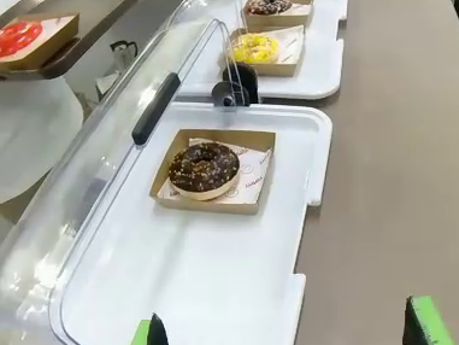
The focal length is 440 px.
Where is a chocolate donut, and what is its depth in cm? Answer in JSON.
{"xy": [204, 171], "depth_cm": 54.1}
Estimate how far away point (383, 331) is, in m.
0.419
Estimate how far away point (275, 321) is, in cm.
43.3
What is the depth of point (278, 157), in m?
0.592
